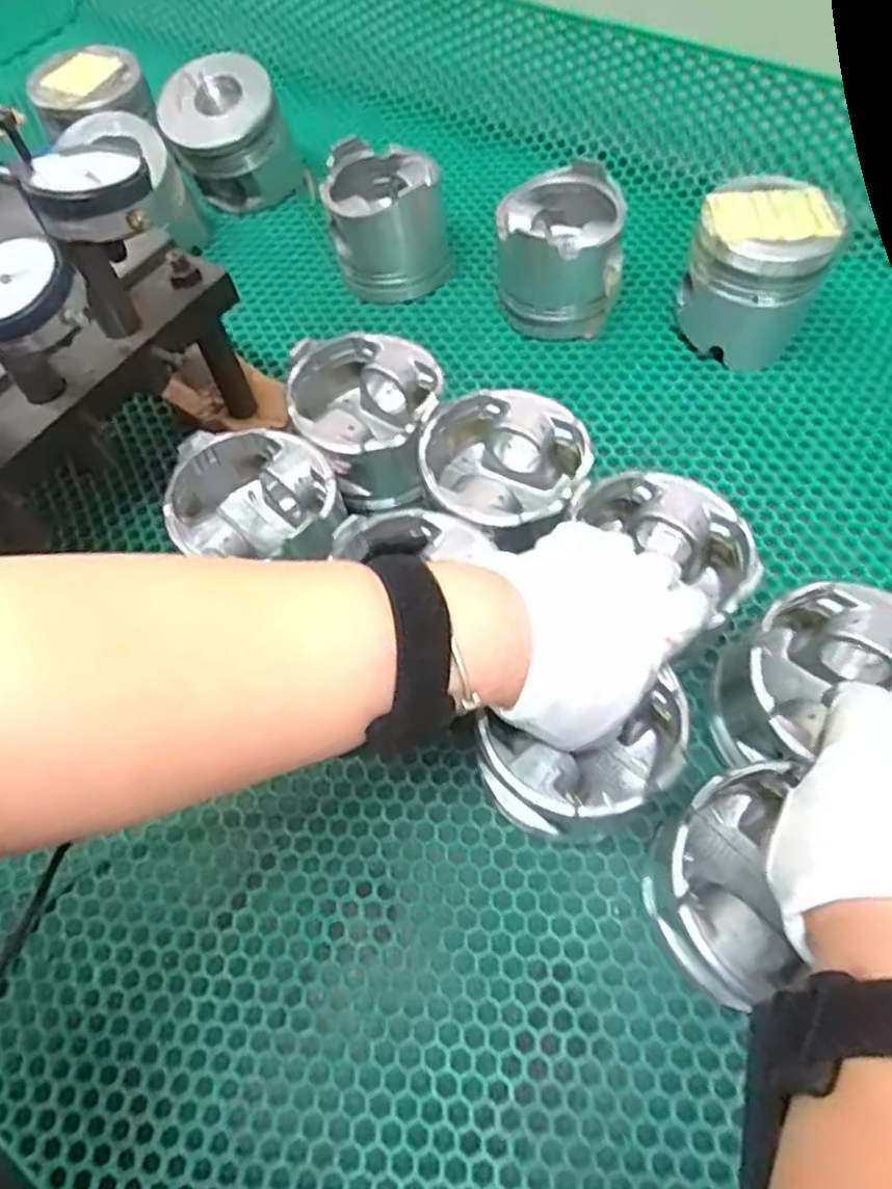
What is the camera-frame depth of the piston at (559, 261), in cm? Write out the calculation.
Edge pixels: (574, 162), (573, 341)
Physical span parallel to the image plane ≈ 13.7 cm
Apparent span = √((574 - 573)² + (341 - 162)²) = 179 px
Focal length ≈ 720 px
Distance from the camera = focal length · physical span / apparent span = 720 · 13.7 / 179 = 55.1 cm
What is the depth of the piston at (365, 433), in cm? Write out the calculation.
Edge pixels: (365, 332), (365, 513)
Physical span parallel to the image plane ≈ 12.0 cm
Apparent span = 513 - 332 = 181 px
Distance from the camera = focal length · physical span / apparent span = 720 · 12.0 / 181 = 47.7 cm
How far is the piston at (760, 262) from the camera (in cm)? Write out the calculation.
Edge pixels: (792, 178), (700, 355)
Physical span parallel to the image plane ≈ 14.4 cm
Apparent span = √((792 - 700)² + (355 - 178)²) = 199 px
Distance from the camera = focal length · physical span / apparent span = 720 · 14.4 / 199 = 52.1 cm
